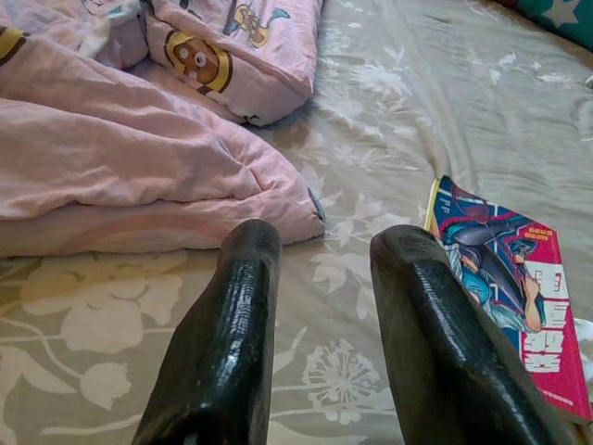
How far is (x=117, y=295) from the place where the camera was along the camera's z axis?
27.9cm

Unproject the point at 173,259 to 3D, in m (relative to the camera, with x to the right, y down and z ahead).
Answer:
(-0.101, 0.030, 0.306)

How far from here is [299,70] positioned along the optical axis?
42.2cm

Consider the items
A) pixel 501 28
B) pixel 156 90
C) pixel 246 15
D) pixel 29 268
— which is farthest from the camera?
pixel 501 28

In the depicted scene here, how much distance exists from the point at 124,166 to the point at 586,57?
3.025ft

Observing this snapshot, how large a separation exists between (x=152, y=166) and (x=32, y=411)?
6.94 inches

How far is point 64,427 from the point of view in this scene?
0.226 metres

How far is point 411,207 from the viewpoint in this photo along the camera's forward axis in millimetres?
404

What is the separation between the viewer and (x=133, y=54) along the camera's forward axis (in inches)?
14.79

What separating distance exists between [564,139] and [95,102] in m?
0.640

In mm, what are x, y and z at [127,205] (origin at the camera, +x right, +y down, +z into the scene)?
(-127, -13, 280)

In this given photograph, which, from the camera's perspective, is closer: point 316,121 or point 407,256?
point 407,256

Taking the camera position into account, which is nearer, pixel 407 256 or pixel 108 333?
pixel 407 256

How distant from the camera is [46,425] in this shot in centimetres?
22.5

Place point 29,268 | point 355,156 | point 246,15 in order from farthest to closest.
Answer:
point 246,15, point 355,156, point 29,268

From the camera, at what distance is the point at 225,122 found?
0.361m

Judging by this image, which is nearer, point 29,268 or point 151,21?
point 29,268

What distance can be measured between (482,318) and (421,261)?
0.053ft

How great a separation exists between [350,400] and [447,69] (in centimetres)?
56.4

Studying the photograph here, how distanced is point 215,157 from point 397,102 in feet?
1.050

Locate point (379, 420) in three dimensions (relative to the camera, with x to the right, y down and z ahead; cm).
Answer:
(5.9, 14.2, 26.7)

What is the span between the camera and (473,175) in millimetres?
462

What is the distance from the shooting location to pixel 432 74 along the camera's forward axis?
1.957 ft
